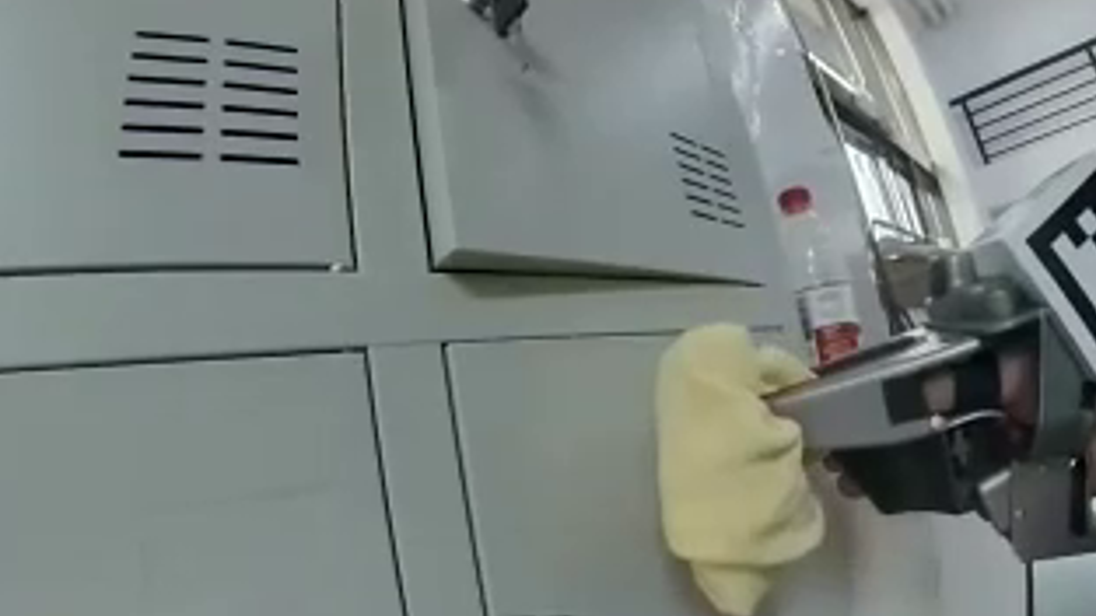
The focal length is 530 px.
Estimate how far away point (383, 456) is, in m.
0.188
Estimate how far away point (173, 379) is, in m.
0.153
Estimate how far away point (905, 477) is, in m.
0.228
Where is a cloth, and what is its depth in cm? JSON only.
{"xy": [744, 512], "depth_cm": 19.9}
